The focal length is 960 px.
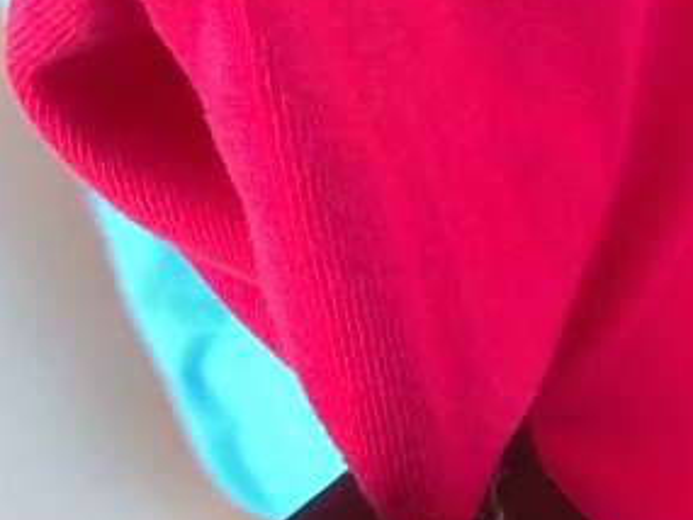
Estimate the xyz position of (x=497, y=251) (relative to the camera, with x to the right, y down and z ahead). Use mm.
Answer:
(17, -1, 106)

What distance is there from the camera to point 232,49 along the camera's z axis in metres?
0.09

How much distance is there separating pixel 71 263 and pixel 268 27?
0.26m

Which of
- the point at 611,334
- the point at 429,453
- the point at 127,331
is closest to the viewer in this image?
the point at 429,453

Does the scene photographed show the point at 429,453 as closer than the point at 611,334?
Yes

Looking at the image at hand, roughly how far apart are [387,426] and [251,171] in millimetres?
26

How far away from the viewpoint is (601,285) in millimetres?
139

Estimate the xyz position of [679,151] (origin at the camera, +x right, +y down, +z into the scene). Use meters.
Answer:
(0.051, -0.017, 0.141)

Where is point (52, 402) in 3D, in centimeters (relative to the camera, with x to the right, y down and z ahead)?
(-9.3, 4.6, 32.4)

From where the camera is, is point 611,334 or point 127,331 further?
point 127,331

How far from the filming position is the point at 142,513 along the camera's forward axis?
0.34m

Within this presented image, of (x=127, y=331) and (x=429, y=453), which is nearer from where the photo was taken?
(x=429, y=453)

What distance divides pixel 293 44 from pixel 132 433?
27.2cm

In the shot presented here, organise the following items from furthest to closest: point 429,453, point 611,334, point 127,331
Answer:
point 127,331 > point 611,334 > point 429,453

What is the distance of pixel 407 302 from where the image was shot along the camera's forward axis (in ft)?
0.30

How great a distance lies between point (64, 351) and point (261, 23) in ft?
0.86

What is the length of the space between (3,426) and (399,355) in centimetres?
25.2

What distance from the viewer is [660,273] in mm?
145

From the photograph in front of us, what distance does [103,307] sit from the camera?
342mm

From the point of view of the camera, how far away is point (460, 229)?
0.10 m

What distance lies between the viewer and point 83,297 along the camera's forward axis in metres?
0.34

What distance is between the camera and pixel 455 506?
9.1cm
